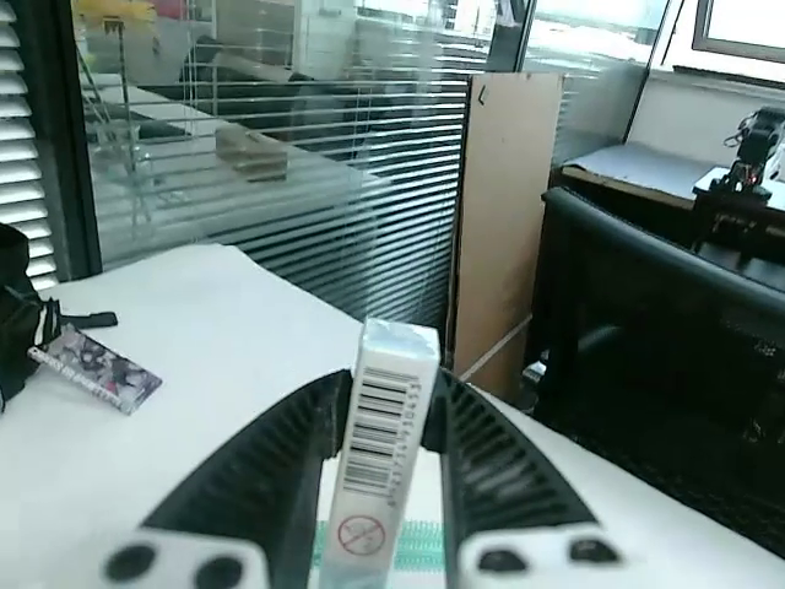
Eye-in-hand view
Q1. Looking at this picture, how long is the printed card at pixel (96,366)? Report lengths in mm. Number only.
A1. 96

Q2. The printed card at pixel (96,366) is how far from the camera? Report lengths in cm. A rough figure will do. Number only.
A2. 49

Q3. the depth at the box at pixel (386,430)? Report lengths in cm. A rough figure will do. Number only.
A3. 13

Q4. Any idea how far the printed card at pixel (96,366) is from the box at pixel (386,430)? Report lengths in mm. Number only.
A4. 453

